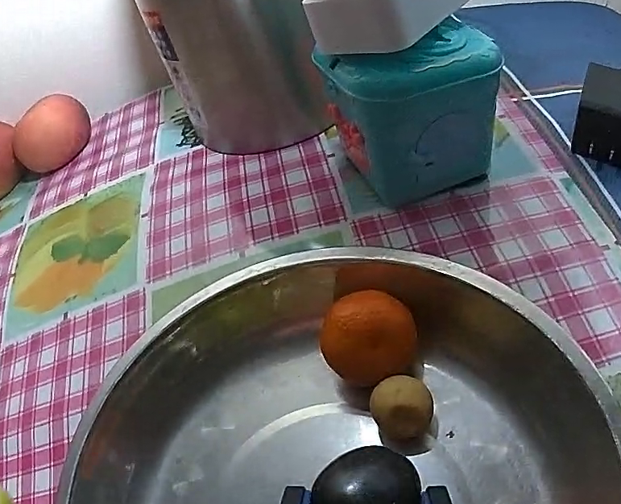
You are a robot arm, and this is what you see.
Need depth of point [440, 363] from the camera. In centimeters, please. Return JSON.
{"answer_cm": 20.6}
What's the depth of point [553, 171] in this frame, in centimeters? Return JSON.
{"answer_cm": 27.3}
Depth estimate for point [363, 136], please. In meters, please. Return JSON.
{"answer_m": 0.245}
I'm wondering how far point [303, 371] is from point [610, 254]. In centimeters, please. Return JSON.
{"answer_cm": 17.1}
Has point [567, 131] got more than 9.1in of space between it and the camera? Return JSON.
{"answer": true}
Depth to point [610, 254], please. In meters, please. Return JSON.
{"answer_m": 0.226}
